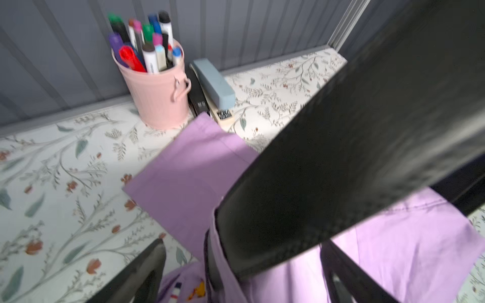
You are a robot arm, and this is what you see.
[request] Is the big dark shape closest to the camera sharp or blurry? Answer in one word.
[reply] Blurry
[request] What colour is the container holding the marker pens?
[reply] The container is pink.
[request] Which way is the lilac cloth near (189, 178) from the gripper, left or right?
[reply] Left.
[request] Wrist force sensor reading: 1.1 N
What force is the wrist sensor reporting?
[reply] 1.1 N
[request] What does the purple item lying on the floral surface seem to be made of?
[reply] It seems to be made of fabric.
